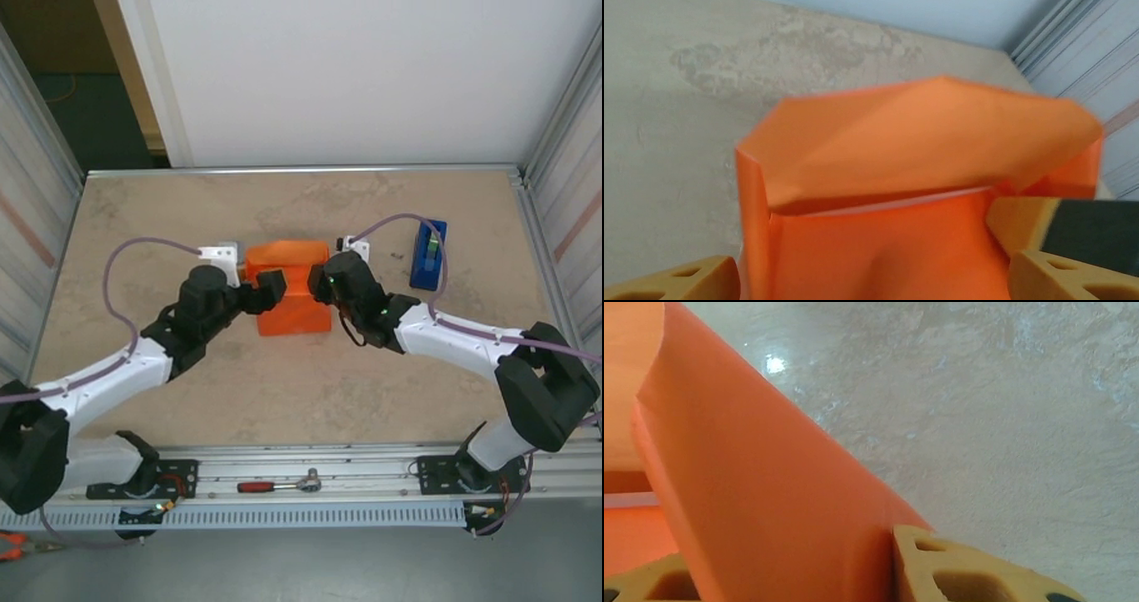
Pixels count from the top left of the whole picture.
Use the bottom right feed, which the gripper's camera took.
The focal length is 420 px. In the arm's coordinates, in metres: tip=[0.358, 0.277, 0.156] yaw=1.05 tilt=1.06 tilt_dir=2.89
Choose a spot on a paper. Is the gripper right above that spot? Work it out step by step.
Paper: pixel (761, 495)
Where the gripper would land: (833, 545)
Offset right in the picture ≈ 0.002 m
Offset up in the picture ≈ 0.002 m
Picture right, in the arm's axes = (cos(yaw), sin(yaw)) = (cos(1.05), sin(1.05)) = (0.498, 0.867)
Picture up, in the arm's axes = (-sin(yaw), cos(yaw)) = (-0.867, 0.498)
Move = offset right × picture right + offset up × picture up = 0.002 × (0.498, 0.867) + 0.002 × (-0.867, 0.498) = (-0.001, 0.003) m
Target = tip + move = (0.358, 0.277) + (-0.001, 0.003) = (0.357, 0.280) m
Length of the move = √((-0.001)² + 0.003²) = 0.003 m
Lined up (within 0.02 m)? 0.003 < 0.02, so yes
